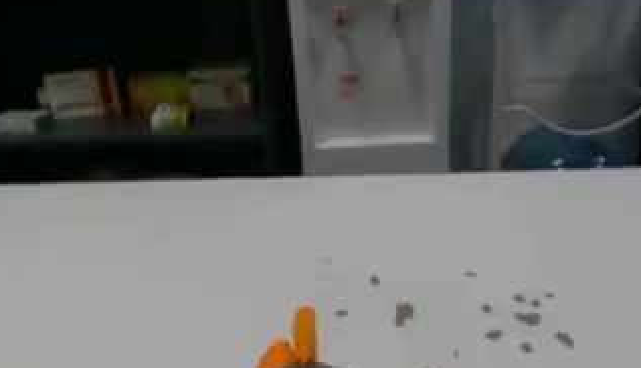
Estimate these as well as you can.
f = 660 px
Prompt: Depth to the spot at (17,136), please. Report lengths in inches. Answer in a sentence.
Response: Seen from the camera, the spot at (17,136) lies at a depth of 61.3 inches.

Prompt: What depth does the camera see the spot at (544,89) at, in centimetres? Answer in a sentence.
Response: From where the picture was taken, the spot at (544,89) is about 166.6 centimetres away.

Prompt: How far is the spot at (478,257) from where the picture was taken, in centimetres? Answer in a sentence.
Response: Looking through the camera, the spot at (478,257) is about 35.0 centimetres away.

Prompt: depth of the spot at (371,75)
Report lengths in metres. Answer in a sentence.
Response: Along the camera's viewing axis, the spot at (371,75) is 1.326 metres out.

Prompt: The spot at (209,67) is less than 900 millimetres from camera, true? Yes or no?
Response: No.

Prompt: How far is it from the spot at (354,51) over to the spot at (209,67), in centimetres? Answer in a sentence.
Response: The real-world distance between the spot at (354,51) and the spot at (209,67) is approximately 47.6 centimetres.

